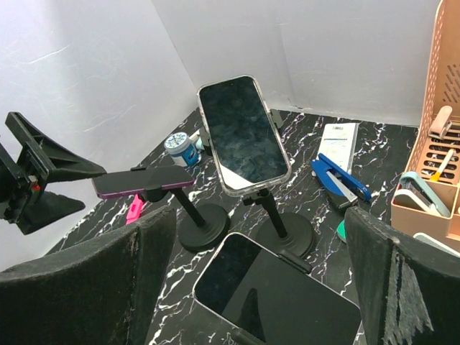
- Starting above the blue stapler, does the gripper need to move right in the image to reach the phone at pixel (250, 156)?
- no
- After a 180-degree roll of the camera about its lens axis, is the phone pictured to the right or left of the blue stapler?
- right
